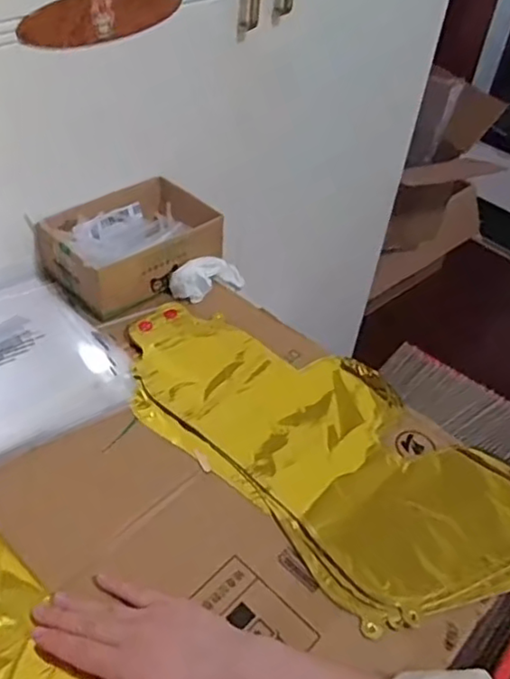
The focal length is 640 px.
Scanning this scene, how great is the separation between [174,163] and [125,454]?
1.099m

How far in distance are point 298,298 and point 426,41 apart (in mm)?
668

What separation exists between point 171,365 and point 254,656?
0.308 meters

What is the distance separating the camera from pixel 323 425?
2.015 ft

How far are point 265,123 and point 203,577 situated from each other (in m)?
1.177

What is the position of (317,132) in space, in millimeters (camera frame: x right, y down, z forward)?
(139, -467, 1441)

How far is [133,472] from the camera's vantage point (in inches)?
22.81

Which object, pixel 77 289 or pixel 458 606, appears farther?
pixel 77 289

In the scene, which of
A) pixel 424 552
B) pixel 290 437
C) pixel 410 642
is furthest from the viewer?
pixel 290 437

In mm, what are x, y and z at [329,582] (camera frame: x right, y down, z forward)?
(60, 196, 520)

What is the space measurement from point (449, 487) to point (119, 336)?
36.2cm

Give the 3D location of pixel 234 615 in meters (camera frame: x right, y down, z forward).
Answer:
(-0.016, 0.213, 0.492)

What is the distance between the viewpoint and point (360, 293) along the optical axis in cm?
160.0

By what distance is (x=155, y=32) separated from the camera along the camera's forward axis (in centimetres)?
137.4

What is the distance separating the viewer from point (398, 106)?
1.320 metres

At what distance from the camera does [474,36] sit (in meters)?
1.980

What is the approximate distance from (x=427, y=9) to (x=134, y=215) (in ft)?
2.385

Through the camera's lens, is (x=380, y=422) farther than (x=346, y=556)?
Yes

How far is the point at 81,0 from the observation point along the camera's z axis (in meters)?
0.614

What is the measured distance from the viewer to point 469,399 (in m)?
1.024

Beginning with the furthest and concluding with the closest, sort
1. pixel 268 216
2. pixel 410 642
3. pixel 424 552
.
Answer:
pixel 268 216 > pixel 424 552 > pixel 410 642

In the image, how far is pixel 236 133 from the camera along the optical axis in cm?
149.0

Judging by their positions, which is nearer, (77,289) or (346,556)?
(346,556)
